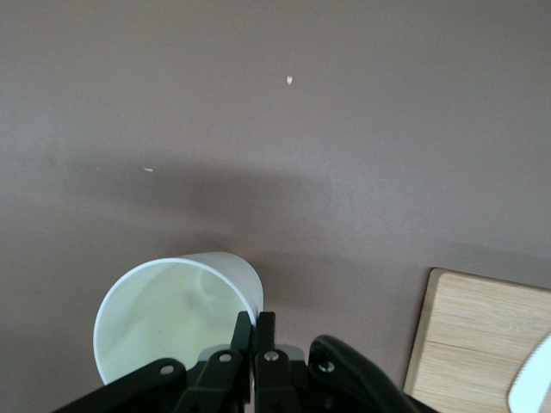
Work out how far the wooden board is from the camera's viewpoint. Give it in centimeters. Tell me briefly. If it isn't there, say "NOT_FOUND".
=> 24.0 centimeters, roughly.
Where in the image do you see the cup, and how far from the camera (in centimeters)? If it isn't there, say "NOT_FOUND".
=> x=167, y=315, 19.4 centimeters
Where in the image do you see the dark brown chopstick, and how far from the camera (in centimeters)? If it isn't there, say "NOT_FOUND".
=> NOT_FOUND
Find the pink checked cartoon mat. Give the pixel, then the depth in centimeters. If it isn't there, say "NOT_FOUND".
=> NOT_FOUND
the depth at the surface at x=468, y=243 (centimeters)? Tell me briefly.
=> Its depth is about 25.1 centimeters.
